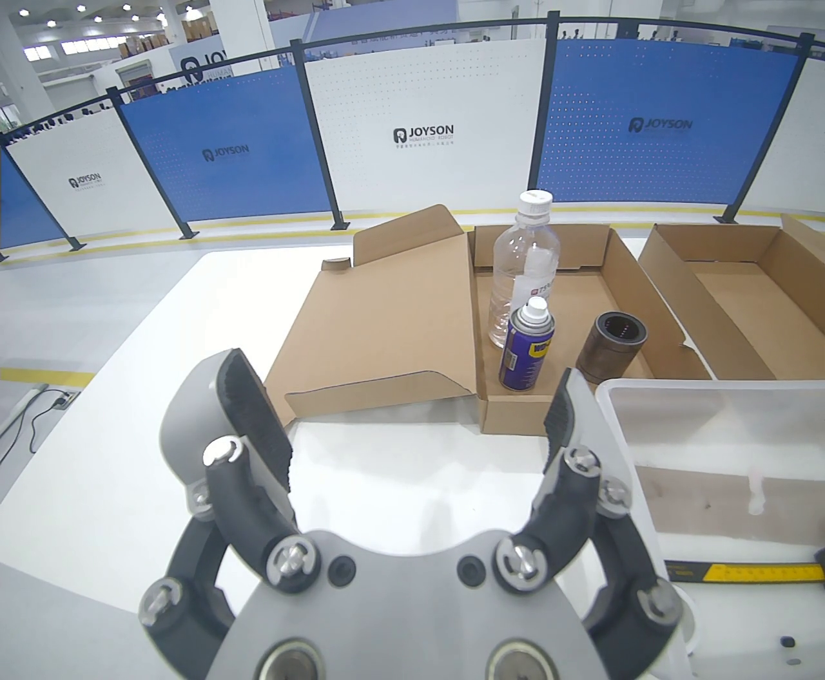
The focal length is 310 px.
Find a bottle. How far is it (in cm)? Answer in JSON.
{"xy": [525, 254], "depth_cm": 30.0}
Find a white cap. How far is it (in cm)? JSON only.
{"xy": [533, 204], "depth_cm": 27.3}
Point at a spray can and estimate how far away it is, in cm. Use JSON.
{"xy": [531, 326], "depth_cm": 28.9}
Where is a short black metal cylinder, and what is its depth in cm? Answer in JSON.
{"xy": [608, 339], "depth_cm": 30.6}
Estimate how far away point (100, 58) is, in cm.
252.8
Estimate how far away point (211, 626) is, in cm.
6.1
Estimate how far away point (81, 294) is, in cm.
229.0
